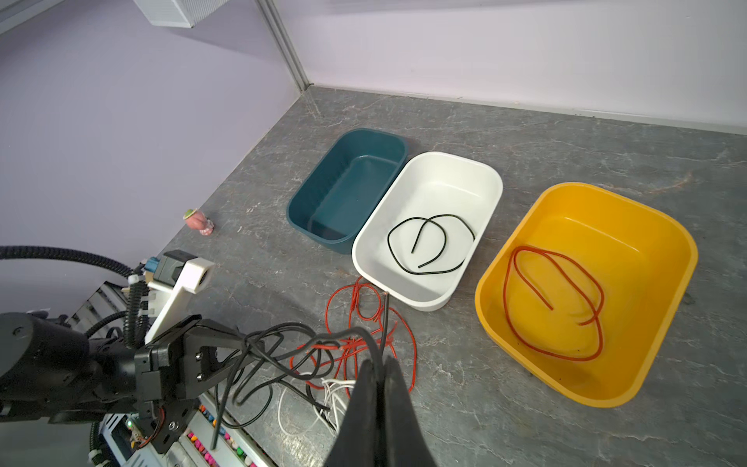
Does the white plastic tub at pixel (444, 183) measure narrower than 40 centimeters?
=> Yes
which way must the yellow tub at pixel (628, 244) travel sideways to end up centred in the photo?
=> left
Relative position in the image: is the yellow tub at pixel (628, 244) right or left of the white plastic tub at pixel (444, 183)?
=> right
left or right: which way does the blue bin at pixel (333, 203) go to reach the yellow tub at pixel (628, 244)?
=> right
